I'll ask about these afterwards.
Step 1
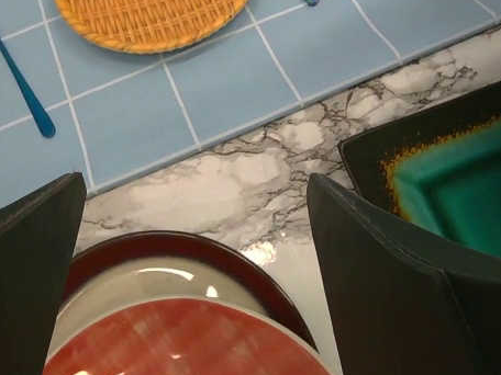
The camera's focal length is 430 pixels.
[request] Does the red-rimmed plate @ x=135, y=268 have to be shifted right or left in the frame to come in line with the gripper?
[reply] right
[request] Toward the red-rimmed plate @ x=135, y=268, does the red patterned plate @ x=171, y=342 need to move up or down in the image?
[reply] up
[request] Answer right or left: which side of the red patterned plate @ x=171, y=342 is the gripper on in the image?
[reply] right
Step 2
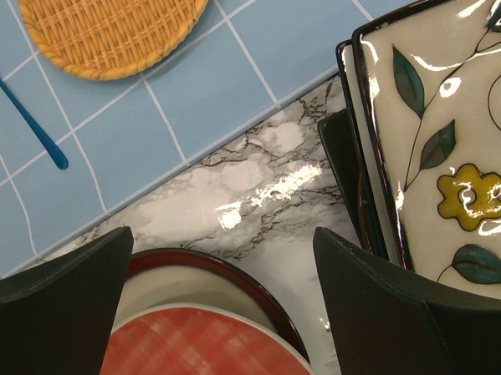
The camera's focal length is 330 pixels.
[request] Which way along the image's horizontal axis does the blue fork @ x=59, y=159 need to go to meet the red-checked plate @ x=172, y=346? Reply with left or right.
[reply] right
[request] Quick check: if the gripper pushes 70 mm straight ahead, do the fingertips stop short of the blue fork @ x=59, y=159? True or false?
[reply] true
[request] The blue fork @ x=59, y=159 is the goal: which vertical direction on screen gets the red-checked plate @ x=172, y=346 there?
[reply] up
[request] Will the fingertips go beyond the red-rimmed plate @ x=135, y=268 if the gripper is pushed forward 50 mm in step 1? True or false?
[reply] true
